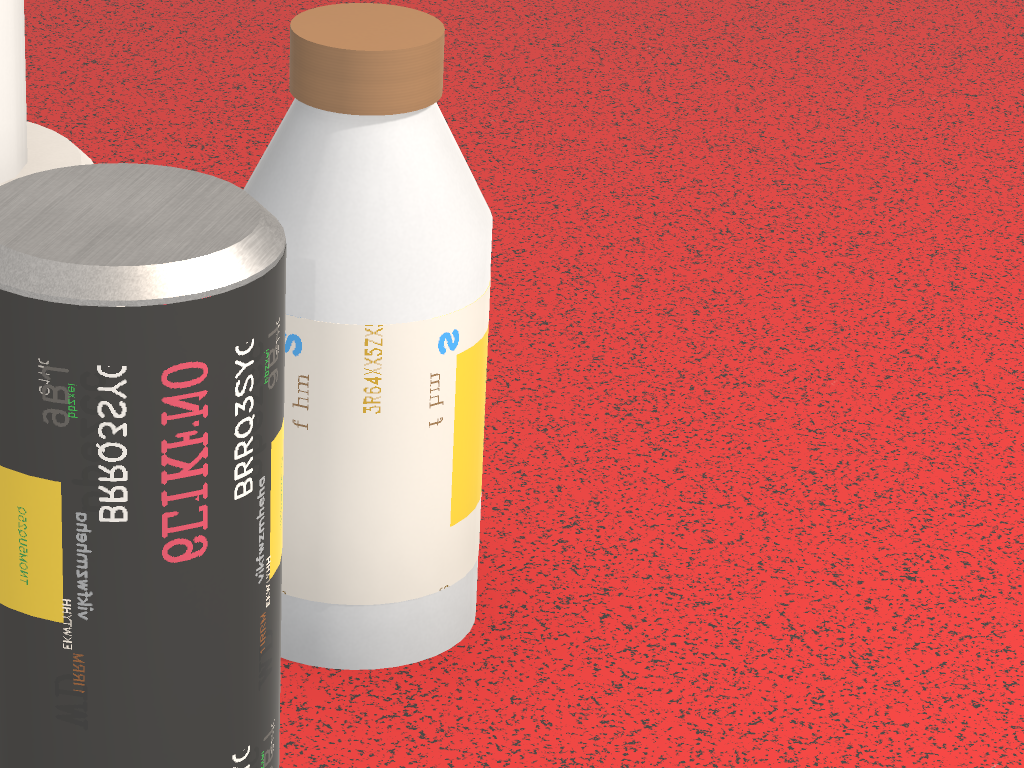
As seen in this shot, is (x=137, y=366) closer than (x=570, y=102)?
Yes

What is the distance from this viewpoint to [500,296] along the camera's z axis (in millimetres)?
821

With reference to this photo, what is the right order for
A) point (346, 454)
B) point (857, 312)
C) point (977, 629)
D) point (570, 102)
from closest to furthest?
point (346, 454) < point (977, 629) < point (857, 312) < point (570, 102)

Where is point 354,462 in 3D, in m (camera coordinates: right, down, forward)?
(-0.031, 0.015, 0.619)

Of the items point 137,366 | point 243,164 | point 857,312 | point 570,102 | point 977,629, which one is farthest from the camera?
point 570,102

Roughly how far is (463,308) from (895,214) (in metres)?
0.297

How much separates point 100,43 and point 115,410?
529 mm

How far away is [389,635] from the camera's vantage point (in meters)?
0.637

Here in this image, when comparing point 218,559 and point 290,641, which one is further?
point 290,641

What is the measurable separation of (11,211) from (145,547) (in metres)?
0.057

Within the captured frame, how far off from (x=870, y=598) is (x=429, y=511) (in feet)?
0.351

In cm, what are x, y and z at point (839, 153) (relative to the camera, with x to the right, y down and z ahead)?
(9.7, -6.8, 93.2)

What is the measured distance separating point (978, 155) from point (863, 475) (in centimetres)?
23.0

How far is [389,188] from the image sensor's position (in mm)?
604

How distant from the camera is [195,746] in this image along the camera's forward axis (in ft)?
1.686

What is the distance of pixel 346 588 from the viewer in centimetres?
63.1

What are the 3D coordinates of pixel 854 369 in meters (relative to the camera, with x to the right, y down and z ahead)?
(0.086, -0.004, 0.788)

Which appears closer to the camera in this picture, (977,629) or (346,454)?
(346,454)

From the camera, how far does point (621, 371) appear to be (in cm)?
78.1

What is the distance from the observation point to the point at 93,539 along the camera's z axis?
1.619 feet

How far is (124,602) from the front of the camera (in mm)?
498

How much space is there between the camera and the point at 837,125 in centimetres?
95.5

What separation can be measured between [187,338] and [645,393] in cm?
29.8
